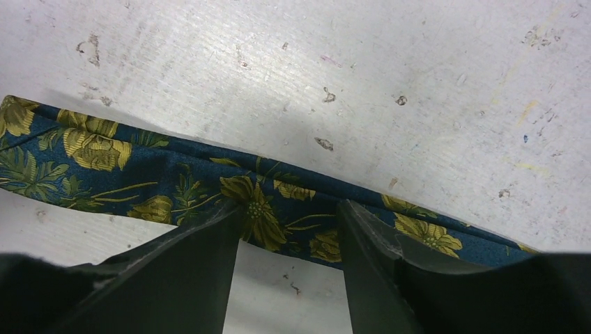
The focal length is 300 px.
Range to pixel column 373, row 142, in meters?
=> 0.157 m
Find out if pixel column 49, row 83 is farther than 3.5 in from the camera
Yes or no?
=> yes
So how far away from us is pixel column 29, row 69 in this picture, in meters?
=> 0.144 m
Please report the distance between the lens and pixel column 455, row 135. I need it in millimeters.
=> 158 mm
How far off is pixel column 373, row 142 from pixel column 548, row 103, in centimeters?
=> 9.5 cm
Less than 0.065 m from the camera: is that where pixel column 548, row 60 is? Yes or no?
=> no
